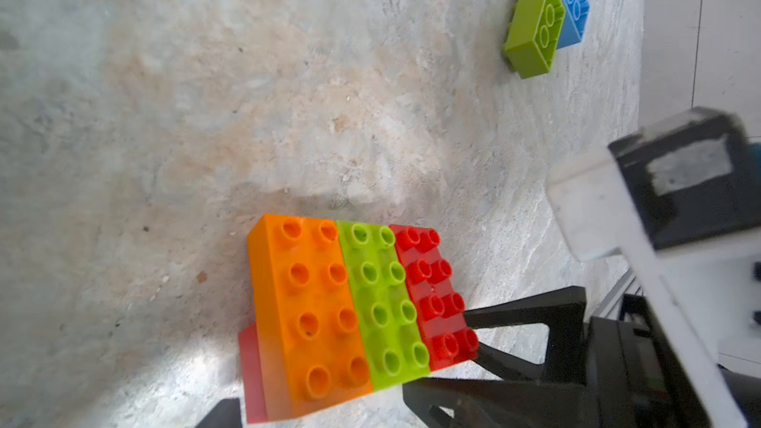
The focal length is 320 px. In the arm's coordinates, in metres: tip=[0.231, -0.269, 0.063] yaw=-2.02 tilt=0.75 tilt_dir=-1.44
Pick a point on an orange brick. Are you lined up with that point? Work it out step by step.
Orange brick: pixel (309, 341)
Spot straight below the gripper: (335, 397)
Error right in the picture ≈ -0.004 m
Error up in the picture ≈ 0.016 m
Picture right, in the arm's axes = (cos(yaw), sin(yaw)) = (cos(-2.02), sin(-2.02)) = (-0.434, -0.901)
Picture up, in the arm's axes = (-sin(yaw), cos(yaw)) = (0.901, -0.434)
Move = error right × picture right + error up × picture up = -0.004 × (-0.434, -0.901) + 0.016 × (0.901, -0.434) = (0.016, -0.003) m
Goal = tip + move = (0.231, -0.269) + (0.016, -0.003) = (0.247, -0.272) m
Length of the move = √(0.016² + (-0.003)²) = 0.016 m
Lined up (within 0.02 m)? 0.016 < 0.02, so yes
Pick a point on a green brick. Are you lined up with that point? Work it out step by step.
Green brick: pixel (395, 349)
Spot straight below the gripper: (335, 397)
Error right in the picture ≈ 0.031 m
Error up in the picture ≈ 0.004 m
Picture right, in the arm's axes = (cos(yaw), sin(yaw)) = (cos(-2.02), sin(-2.02)) = (-0.434, -0.901)
Picture up, in the arm's axes = (-sin(yaw), cos(yaw)) = (0.901, -0.434)
Move = error right × picture right + error up × picture up = 0.031 × (-0.434, -0.901) + 0.004 × (0.901, -0.434) = (-0.010, -0.030) m
Goal = tip + move = (0.231, -0.269) + (-0.010, -0.030) = (0.221, -0.299) m
Length of the move = √((-0.010)² + (-0.030)²) = 0.032 m
Lined up (within 0.02 m)? 0.032 ≥ 0.02, so no
